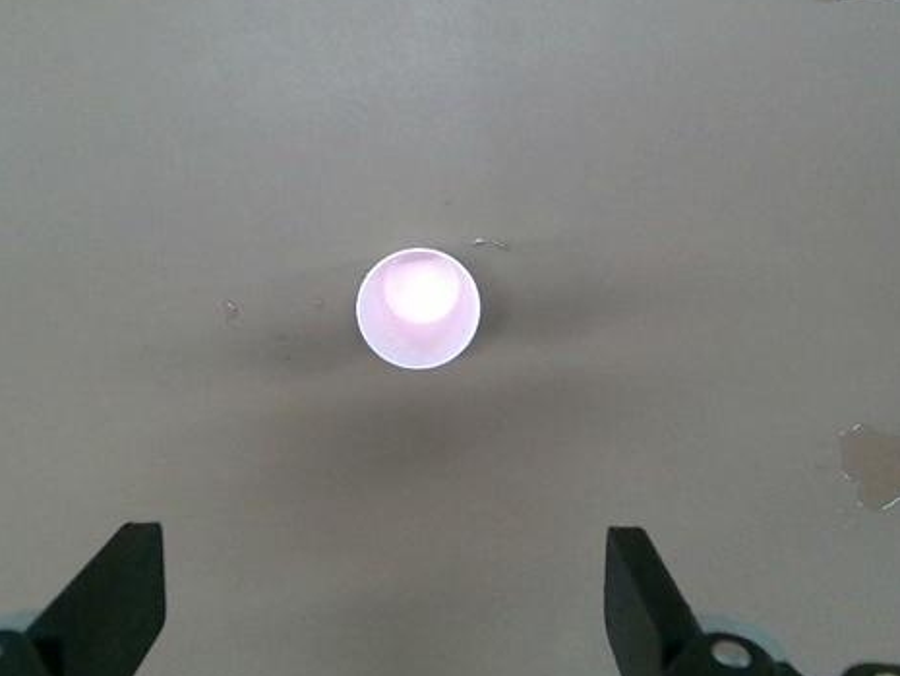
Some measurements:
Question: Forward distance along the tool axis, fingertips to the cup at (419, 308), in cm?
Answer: 38.0 cm.

